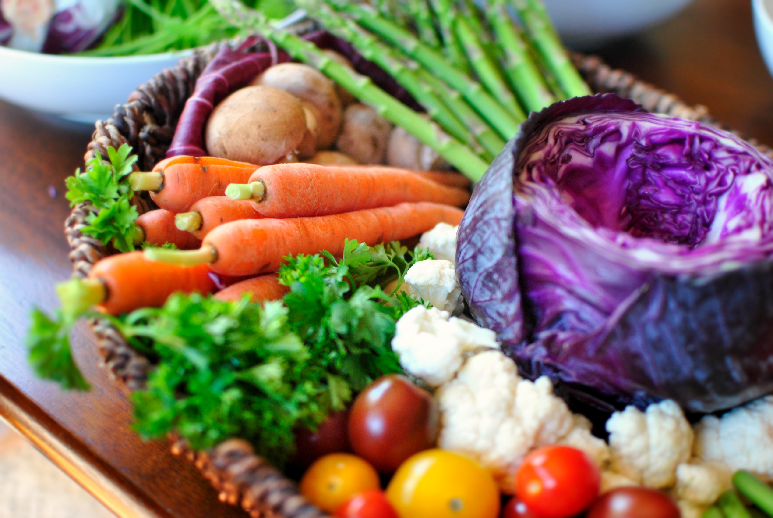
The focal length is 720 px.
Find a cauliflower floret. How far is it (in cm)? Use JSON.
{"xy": [503, 416], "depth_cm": 27.4}
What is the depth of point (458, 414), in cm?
27.6
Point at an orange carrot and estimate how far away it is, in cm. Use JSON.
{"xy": [305, 237], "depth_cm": 33.0}
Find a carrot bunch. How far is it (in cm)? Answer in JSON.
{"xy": [263, 224], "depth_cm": 31.3}
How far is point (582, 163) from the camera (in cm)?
31.6
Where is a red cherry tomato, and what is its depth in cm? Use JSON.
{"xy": [392, 422], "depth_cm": 25.9}
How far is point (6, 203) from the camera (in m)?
0.405
